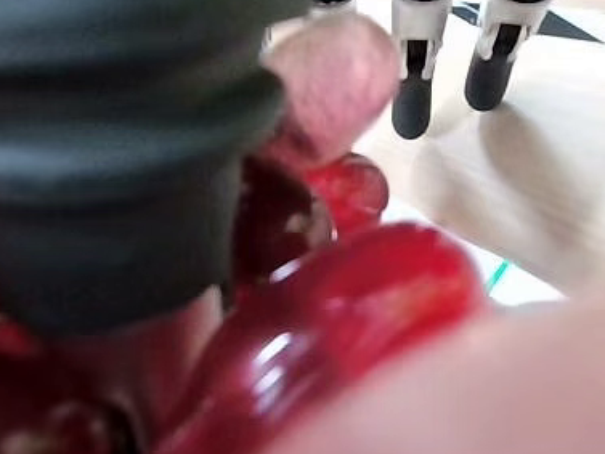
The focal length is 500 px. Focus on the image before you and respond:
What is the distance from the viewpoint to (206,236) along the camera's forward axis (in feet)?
0.237

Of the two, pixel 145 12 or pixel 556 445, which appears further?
pixel 556 445

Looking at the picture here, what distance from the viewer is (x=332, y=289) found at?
92mm

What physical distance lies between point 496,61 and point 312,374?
0.118 metres

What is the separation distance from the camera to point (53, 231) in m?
0.064

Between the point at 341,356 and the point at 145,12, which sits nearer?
the point at 145,12

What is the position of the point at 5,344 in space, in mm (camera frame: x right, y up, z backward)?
(-41, -16, -75)

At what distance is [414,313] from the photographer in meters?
0.098

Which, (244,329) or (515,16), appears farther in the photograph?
(515,16)

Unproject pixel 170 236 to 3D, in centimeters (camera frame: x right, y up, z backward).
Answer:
(-1.7, -0.1, -6.9)

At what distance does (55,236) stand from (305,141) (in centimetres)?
6.1

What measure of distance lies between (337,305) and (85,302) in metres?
0.040

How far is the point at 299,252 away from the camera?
0.099 meters

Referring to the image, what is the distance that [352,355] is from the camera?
0.089 m

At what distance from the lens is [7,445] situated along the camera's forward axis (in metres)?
0.069

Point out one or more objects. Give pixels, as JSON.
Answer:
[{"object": "red grapes", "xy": [344, 286]}]

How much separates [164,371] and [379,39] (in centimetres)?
8.2

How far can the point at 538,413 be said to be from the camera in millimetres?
109
